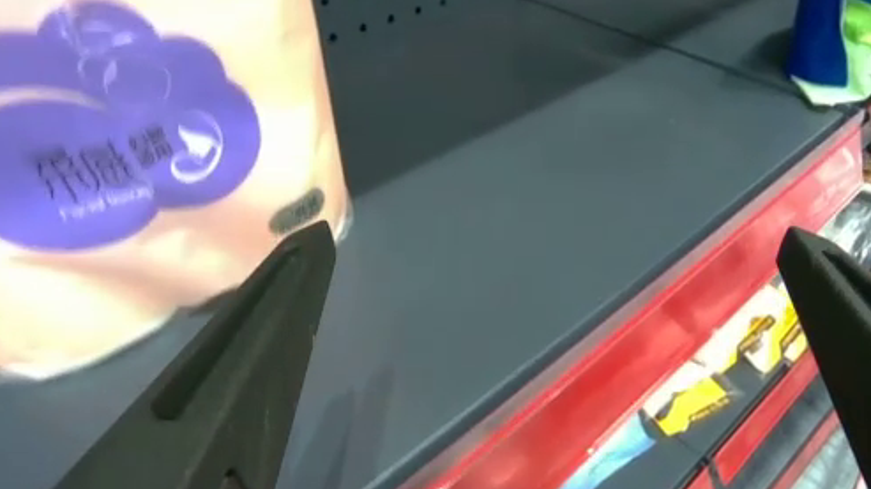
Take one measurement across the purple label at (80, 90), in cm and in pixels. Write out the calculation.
Physical span ~ 6.5 cm
Endpoints: (53, 12), (131, 234)
Span in pixels = sqrt((131 - 53)**2 + (234 - 12)**2) = 235 px
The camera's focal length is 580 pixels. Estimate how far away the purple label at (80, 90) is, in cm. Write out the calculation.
Depth = focal length * physical span / span in pixels = 580 * 6.5 / 235 = 16.0 cm
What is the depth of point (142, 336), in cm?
21.2
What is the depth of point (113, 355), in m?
0.210
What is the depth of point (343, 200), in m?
0.253
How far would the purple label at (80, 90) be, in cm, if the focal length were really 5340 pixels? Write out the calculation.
Depth = focal length * physical span / span in pixels = 5340 * 6.5 / 235 = 147.7 cm
